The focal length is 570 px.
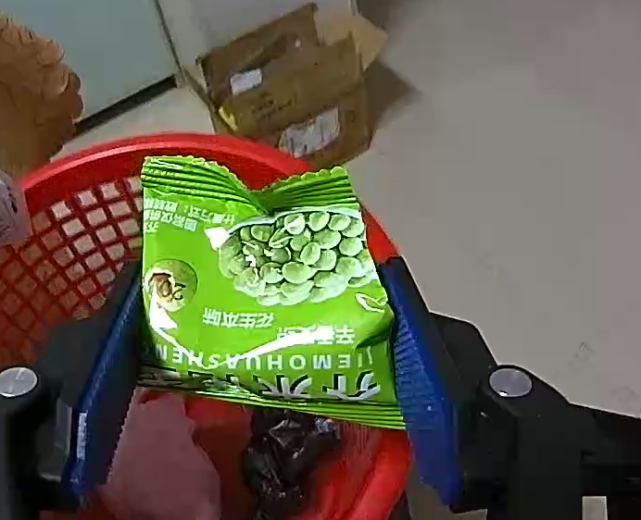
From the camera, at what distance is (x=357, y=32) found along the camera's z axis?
955 millimetres

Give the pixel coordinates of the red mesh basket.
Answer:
(83,230)

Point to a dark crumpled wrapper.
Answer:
[279,464]

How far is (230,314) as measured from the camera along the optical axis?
0.341 feet

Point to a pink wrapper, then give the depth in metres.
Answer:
(176, 491), 0.274 metres

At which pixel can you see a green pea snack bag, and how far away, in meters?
(270, 278), 0.107 meters

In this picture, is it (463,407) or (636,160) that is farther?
(636,160)

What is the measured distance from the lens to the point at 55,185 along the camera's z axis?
9.10 inches

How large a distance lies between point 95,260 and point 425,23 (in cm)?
127.6

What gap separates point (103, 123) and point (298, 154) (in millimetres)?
543

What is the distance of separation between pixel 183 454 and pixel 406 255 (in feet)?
2.40

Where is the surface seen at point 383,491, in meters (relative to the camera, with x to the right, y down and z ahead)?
(0.018, 0.064, 0.147)

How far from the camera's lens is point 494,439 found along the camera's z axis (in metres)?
0.08

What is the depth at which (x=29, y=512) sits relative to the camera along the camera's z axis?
0.194 feet

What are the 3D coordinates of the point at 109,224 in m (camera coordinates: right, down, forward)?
(-0.098, -0.014, 0.254)

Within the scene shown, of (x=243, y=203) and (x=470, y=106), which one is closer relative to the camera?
(x=243, y=203)

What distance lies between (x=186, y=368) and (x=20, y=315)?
18.3 centimetres

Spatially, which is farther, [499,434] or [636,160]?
[636,160]

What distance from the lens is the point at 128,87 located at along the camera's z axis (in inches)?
47.43

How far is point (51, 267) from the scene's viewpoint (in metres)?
0.25

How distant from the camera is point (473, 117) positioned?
44.50 inches
